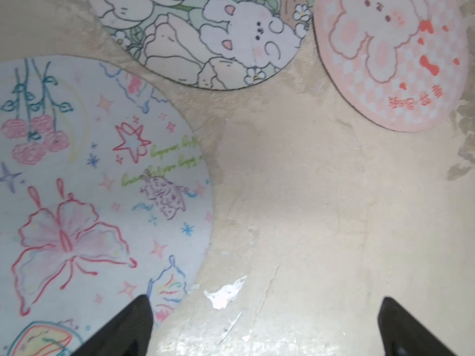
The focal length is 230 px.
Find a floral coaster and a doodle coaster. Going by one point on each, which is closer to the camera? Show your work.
Floral coaster: at (216, 31), depth ≈ 17.5 cm
Doodle coaster: at (389, 29), depth ≈ 21.8 cm
Compare the depths: 17.5 < 21.8
Closer: floral coaster
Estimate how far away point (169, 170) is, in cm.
16.2
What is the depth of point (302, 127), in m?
0.191
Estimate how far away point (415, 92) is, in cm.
22.1
